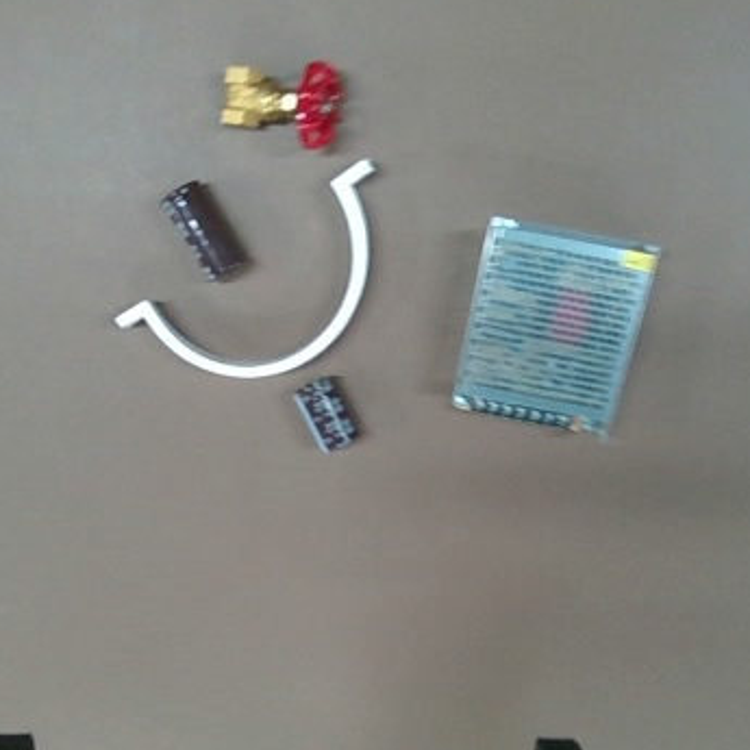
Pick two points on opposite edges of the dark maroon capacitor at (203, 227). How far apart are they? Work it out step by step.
True span ~ 6.2 cm
Endpoints: (180, 188), (231, 272)
Span in pixels = sqrt((231 - 180)**2 + (272 - 188)**2) = 98 px
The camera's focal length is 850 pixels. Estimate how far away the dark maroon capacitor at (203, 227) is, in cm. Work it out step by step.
Distance from the camera = focal length * true span / span in pixels = 850 * 6.2 / 98 = 53.8 cm
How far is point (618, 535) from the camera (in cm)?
61.3
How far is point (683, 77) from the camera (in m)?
0.524
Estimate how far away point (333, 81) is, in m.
0.512
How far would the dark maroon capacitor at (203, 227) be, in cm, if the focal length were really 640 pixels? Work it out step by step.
Distance from the camera = focal length * true span / span in pixels = 640 * 6.2 / 98 = 40.5 cm
